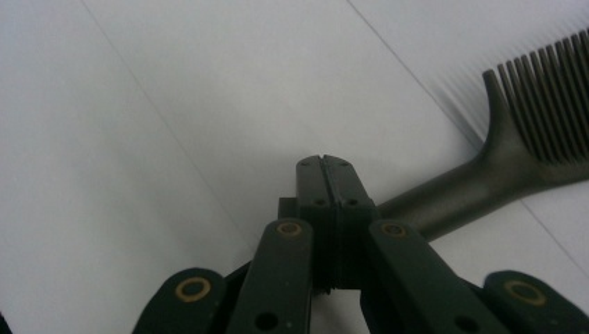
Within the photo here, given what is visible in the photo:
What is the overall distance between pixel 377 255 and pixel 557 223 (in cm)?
8.8

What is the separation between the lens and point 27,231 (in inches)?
5.31

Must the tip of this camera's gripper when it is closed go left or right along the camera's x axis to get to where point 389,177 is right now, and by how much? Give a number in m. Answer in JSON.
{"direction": "right", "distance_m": 0.028}

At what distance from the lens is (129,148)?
0.13m

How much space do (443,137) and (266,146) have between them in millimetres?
69

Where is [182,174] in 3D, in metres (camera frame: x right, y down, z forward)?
(-0.047, 0.003, 0.127)

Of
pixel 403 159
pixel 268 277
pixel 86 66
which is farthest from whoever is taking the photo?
pixel 86 66

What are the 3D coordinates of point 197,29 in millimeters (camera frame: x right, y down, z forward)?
(-42, -59, 131)

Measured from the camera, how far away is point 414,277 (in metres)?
0.06

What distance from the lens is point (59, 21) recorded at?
0.459 feet

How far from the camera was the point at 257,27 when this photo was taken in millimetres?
127

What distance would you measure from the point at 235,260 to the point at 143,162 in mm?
58

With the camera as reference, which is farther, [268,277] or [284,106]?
[284,106]

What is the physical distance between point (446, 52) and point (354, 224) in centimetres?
8.4

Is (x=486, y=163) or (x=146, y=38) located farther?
(x=146, y=38)

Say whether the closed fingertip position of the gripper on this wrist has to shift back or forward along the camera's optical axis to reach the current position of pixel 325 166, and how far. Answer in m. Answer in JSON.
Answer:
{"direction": "back", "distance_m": 0.019}

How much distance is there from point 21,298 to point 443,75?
0.20 metres

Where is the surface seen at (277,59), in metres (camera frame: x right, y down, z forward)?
(-0.007, -0.044, 0.125)

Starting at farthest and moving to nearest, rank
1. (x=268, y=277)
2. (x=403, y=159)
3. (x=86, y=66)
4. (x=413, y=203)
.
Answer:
1. (x=86, y=66)
2. (x=403, y=159)
3. (x=413, y=203)
4. (x=268, y=277)

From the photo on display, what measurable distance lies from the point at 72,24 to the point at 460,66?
0.558 feet

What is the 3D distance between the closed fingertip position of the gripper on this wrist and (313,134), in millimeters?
21

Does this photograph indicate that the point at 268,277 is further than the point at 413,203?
No

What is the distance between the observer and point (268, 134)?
12.3cm

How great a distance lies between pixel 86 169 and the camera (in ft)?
0.44

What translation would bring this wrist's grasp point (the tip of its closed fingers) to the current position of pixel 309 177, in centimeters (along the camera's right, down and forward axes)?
(-0.4, -0.3, -2.5)

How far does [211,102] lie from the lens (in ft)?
0.42

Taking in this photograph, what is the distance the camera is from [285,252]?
62mm
